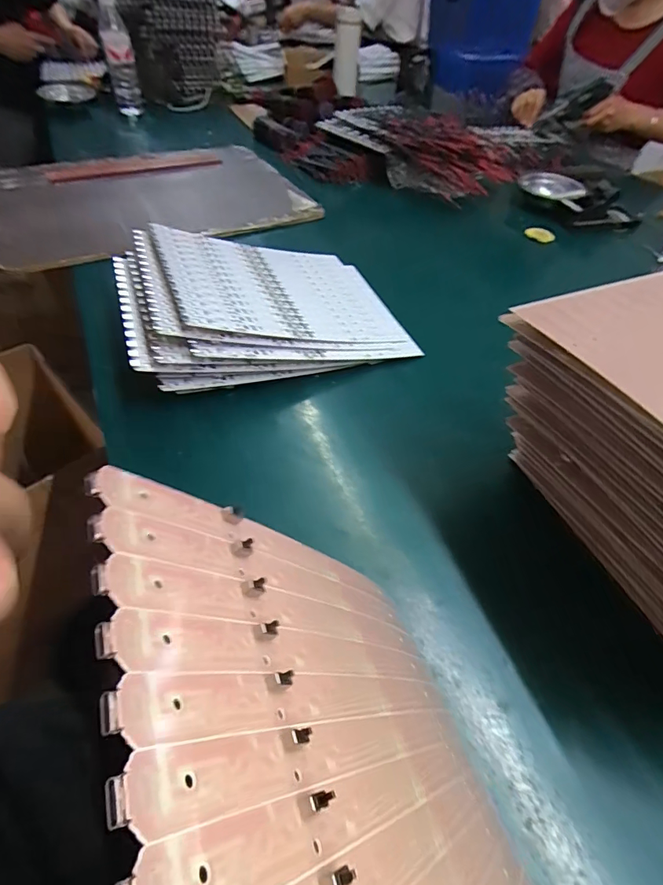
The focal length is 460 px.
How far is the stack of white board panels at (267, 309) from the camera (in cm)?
59.2
